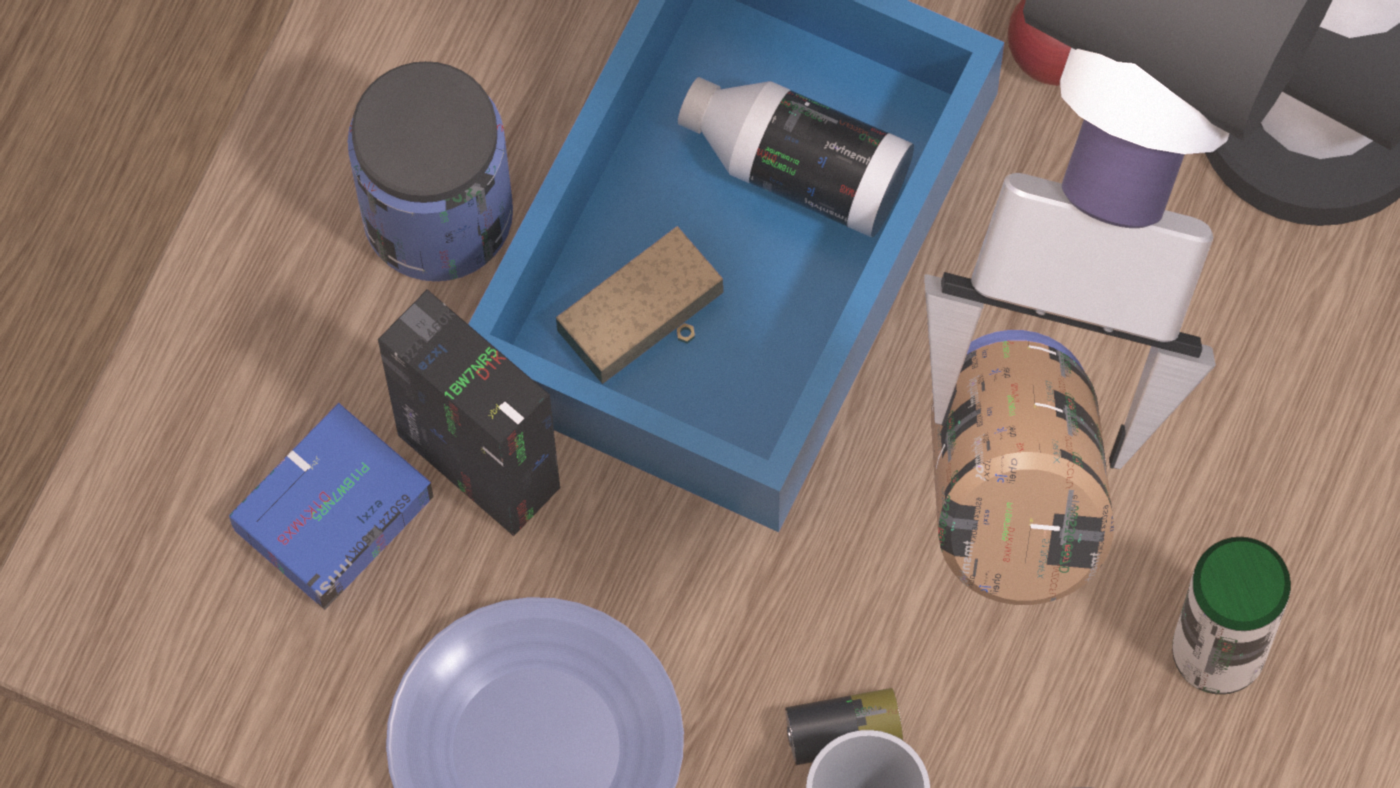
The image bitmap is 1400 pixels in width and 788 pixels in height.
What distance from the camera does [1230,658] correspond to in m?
2.58

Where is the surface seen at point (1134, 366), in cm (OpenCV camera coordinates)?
(25.0, -1.6, 271.5)

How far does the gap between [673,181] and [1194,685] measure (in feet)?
1.39

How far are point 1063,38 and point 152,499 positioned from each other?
2.385 ft

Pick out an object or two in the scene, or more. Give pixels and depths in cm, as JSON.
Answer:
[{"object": "bottle", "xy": [801, 150], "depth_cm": 269.7}, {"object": "box", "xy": [639, 304], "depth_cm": 270.2}]

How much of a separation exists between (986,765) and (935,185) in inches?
13.02

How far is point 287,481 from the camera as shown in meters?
2.67

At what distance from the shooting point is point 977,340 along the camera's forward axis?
236.0 cm

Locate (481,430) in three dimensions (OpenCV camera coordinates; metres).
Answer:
(-0.117, 0.020, 2.537)

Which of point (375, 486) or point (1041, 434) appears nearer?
point (1041, 434)

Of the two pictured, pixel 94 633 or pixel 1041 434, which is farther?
pixel 94 633

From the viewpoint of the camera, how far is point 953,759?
8.657 ft

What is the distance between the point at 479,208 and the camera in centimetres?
265.2

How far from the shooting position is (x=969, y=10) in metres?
2.79

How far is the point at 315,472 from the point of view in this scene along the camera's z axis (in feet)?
8.75

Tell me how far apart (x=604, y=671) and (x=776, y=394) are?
0.634 feet

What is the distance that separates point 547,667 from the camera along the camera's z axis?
2654 millimetres
